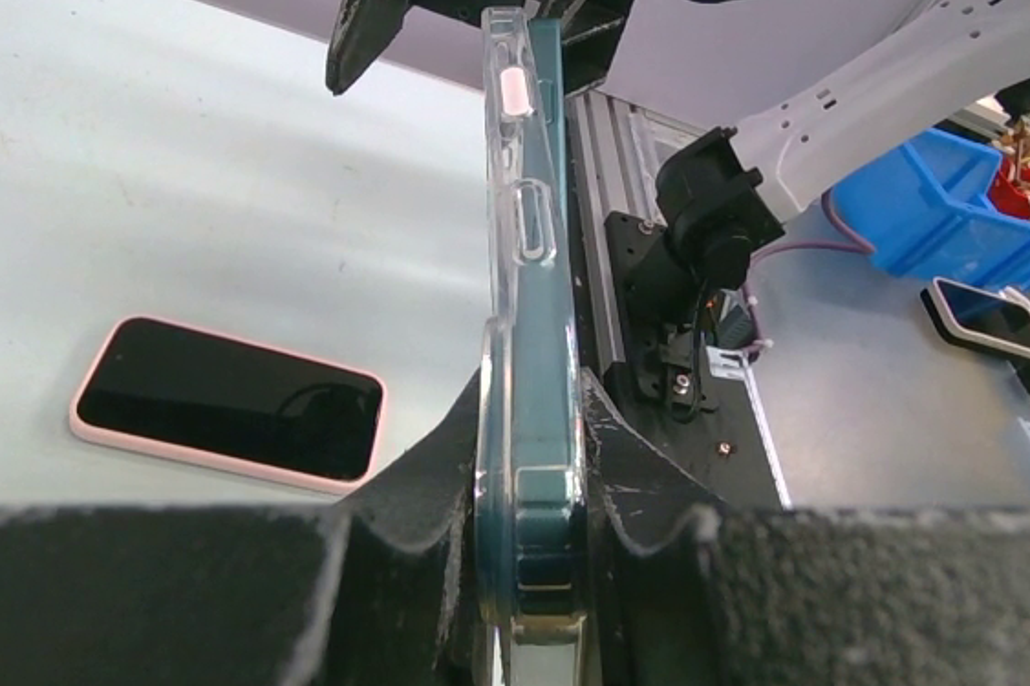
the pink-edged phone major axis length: 15 cm
